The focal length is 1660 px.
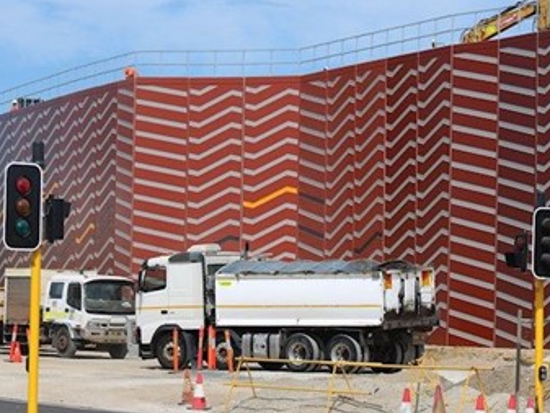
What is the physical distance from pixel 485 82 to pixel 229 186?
14.3 metres

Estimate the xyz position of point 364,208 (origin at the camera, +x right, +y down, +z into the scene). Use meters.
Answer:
(3.12, 0.06, 57.66)

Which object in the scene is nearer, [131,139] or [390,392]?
[390,392]

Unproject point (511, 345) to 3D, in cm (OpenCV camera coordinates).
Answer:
(735, 431, 5132)

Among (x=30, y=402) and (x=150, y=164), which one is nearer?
(x=30, y=402)

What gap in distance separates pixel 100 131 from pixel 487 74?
2192 centimetres

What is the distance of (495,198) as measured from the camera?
2046 inches

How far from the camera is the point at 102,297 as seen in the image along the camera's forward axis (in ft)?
171

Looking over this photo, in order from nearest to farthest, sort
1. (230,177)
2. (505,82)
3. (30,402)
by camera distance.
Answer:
(30,402)
(505,82)
(230,177)

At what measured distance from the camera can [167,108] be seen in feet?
216

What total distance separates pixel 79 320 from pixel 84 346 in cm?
99

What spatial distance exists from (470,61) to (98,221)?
21936 mm

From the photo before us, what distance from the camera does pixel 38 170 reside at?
18675 mm

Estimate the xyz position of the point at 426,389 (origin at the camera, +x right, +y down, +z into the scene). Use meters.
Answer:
(3.02, 3.64, 32.89)

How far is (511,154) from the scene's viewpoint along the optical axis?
5151 centimetres

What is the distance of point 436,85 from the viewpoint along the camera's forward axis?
2147 inches

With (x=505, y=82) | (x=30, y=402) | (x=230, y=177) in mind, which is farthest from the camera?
(x=230, y=177)

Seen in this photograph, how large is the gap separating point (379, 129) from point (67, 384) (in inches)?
902

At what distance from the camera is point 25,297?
53989 mm

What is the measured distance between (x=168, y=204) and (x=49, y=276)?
12966 mm

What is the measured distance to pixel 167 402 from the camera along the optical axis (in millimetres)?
32846

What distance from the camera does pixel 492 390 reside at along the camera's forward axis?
106 ft

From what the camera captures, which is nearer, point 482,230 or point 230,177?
point 482,230
